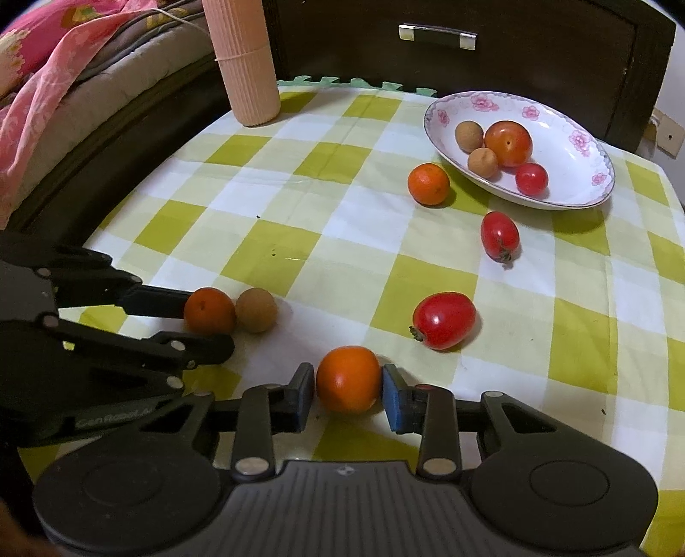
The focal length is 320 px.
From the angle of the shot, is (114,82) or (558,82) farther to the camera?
(558,82)

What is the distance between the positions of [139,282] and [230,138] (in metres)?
0.23

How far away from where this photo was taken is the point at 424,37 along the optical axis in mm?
265

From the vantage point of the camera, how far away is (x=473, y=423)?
0.09 meters

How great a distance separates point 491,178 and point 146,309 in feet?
0.88

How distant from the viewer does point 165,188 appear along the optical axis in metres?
0.28

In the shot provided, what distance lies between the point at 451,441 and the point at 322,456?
0.10 meters

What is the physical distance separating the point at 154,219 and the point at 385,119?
255 millimetres

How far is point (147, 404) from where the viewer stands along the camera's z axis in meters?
0.10

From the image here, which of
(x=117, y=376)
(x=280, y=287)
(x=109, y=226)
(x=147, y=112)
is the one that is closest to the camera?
(x=117, y=376)

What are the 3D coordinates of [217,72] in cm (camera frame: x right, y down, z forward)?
(-18.4, -32.9, 35.2)

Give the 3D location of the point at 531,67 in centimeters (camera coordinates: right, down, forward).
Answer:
(21.3, -26.2, 24.4)

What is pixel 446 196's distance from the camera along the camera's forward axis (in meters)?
0.22

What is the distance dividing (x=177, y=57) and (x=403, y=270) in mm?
387

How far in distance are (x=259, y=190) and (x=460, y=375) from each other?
0.703 feet

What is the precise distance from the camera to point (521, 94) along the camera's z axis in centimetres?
27.8

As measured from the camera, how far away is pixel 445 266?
203mm

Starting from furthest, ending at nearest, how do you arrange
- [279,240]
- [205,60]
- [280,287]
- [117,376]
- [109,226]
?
[205,60], [109,226], [279,240], [280,287], [117,376]

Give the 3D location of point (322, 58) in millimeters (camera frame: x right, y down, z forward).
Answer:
(-30, -337, 355)

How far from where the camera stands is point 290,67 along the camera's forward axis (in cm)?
38.6

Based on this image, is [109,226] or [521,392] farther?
[109,226]

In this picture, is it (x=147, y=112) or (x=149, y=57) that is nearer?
(x=149, y=57)

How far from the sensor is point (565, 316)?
0.17 m
